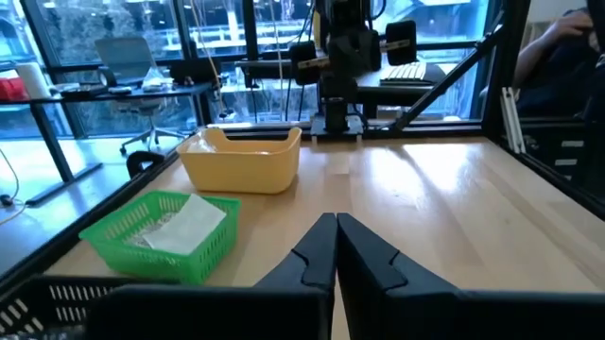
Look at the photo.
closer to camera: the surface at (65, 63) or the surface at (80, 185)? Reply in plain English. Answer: From the camera's viewpoint, the closer of the surface at (65, 63) and the surface at (80, 185) is the surface at (80, 185).
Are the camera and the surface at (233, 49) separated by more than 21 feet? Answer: no
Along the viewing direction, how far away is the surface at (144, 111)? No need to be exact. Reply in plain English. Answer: The surface at (144, 111) has a depth from the camera of 11 feet.
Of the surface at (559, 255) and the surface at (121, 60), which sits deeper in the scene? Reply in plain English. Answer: Given the surface at (559, 255) and the surface at (121, 60), the farther one from the lens is the surface at (121, 60).
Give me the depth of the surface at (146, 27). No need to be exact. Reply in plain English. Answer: Along the camera's viewing axis, the surface at (146, 27) is 10 feet out.
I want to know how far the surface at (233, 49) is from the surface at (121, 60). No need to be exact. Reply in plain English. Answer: From the surface at (233, 49) to the surface at (121, 60) it is 3 feet.
